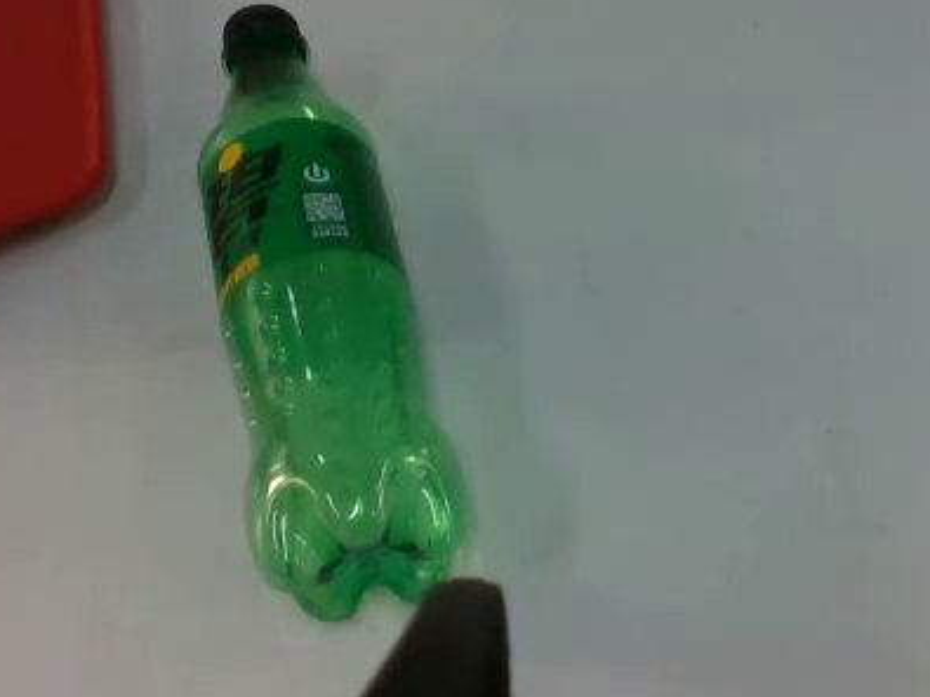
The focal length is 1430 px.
the bottle at (354,486) or the black cap at (260,31) in front: bottle
true width of the bottle at (354,486) (cm): 5.8
